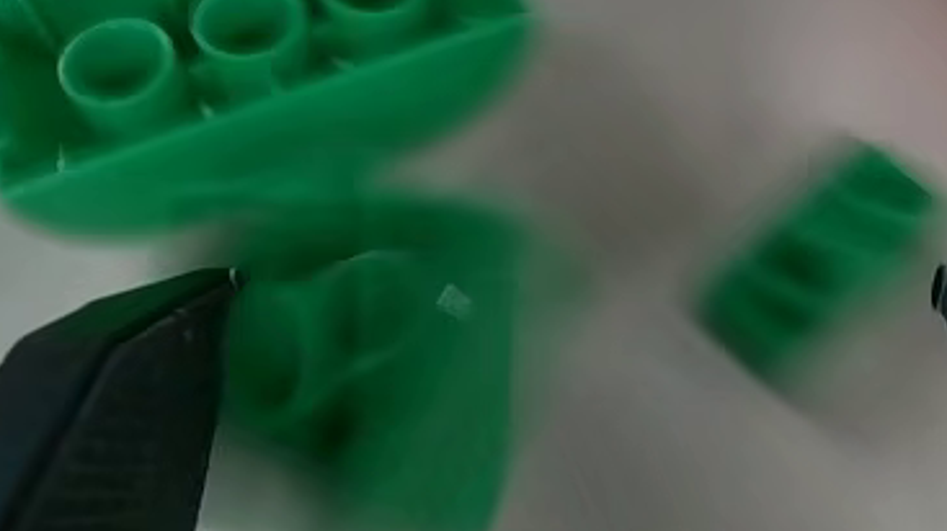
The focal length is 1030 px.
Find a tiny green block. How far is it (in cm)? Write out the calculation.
Pixel: (855, 230)
Edges: (779, 219), (859, 303)
Size in the image = √((859 - 779)² + (303 - 219)²) = 116 px
Actual size ≈ 1.4 cm
Depth = focal length × actual size / size in the image = 1030 × 1.4 / 116 = 12.4 cm
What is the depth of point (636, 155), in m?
0.14
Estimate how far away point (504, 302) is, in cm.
11.8
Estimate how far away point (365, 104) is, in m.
0.12
